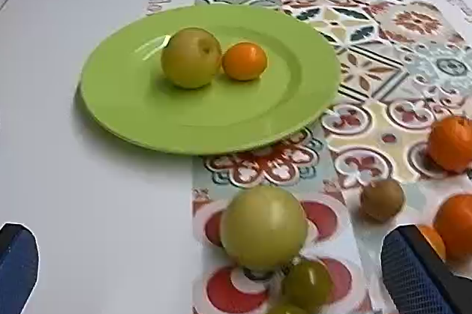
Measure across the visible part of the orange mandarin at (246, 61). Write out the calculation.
Actual span ~ 3.8 cm
Opposite edges: (221, 61), (267, 61)
Apparent span = 267 - 221 = 46 px
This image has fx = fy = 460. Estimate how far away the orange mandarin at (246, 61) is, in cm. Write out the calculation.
Distance from the camera = focal length * actual span / apparent span = 460 * 3.8 / 46 = 38.0 cm
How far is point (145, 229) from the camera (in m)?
0.282
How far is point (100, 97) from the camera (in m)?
0.367
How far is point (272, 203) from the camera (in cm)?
24.1
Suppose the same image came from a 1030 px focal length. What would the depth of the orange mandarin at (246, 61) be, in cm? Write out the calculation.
Distance from the camera = focal length * actual span / apparent span = 1030 * 3.8 / 46 = 85.1 cm
